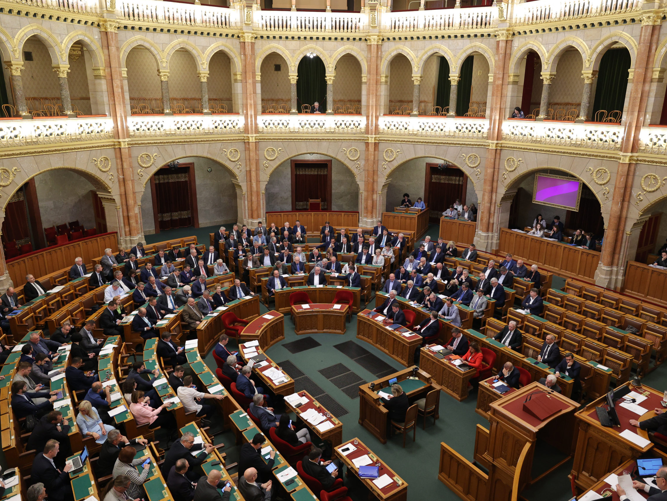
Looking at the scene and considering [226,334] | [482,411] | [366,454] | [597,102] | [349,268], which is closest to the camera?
[366,454]

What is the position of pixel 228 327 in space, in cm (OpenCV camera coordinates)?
(-277, 203, 1302)

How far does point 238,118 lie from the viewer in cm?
2067

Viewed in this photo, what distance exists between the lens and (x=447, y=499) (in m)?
8.18

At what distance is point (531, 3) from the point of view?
17.2 meters

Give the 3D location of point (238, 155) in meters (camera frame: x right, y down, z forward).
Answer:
(-4.06, -4.06, 20.98)

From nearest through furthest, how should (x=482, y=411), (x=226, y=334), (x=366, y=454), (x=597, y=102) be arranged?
(x=366, y=454)
(x=482, y=411)
(x=226, y=334)
(x=597, y=102)

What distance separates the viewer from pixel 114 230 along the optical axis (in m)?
18.9

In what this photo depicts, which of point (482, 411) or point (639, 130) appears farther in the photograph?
point (639, 130)

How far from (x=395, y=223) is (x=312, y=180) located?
5.72m

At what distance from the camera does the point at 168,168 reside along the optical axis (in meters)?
22.8

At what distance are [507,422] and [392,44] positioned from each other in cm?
1667

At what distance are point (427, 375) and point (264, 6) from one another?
761 inches

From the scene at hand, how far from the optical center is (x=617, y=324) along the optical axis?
12.6 metres

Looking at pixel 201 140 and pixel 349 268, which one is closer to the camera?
pixel 349 268

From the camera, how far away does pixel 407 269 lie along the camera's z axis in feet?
52.3

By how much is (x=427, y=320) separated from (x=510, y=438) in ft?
16.1

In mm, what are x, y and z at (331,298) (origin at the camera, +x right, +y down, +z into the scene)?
(-55, 1464, 15106)

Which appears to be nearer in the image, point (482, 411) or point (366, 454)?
point (366, 454)

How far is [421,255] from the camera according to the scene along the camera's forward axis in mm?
17249

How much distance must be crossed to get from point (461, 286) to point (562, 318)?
278 centimetres

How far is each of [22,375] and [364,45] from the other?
17200 millimetres

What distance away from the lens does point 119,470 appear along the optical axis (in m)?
7.13
